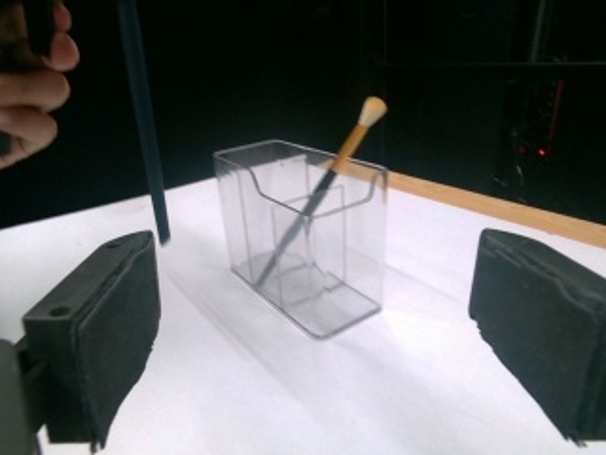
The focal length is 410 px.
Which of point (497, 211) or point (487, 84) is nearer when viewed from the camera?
point (497, 211)

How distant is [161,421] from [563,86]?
1.955m

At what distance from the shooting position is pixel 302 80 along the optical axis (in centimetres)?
127.9

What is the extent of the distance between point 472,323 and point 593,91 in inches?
67.83

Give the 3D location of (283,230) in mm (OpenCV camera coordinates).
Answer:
(-13, 2, 256)

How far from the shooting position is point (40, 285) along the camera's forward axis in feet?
1.106

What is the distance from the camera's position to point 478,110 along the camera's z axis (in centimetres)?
155.8

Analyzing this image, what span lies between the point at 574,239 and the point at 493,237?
1.246 ft

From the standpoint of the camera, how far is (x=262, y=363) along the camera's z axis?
0.246 meters

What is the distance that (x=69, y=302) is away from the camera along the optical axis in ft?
0.202

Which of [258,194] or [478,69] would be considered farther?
[478,69]

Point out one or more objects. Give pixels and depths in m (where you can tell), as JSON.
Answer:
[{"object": "dark handle", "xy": [141, 122]}, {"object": "clear plastic box", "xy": [303, 236]}, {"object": "thinner brush", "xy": [334, 165], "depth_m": 0.278}]

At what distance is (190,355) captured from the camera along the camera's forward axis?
0.833 feet

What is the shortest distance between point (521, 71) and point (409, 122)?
47.0cm

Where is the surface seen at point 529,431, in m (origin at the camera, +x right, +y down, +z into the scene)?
(0.107, 0.096, 0.200)

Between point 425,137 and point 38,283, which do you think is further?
point 425,137

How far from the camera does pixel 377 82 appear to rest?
1469 mm

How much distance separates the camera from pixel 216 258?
37.1 centimetres
